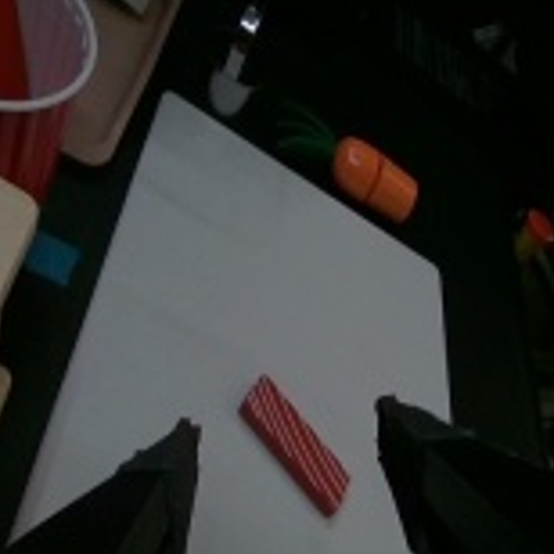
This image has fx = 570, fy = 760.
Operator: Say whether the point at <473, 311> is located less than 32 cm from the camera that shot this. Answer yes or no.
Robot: No.
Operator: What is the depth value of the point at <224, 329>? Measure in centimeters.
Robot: Looks like 39.3 cm.
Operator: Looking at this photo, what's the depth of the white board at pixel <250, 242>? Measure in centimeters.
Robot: Somewhere near 44.5 cm.
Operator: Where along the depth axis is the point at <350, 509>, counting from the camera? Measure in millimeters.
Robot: About 369 mm from the camera.
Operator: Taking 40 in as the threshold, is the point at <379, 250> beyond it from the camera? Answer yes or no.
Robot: No.
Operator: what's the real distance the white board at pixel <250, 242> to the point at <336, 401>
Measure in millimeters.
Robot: approx 115 mm
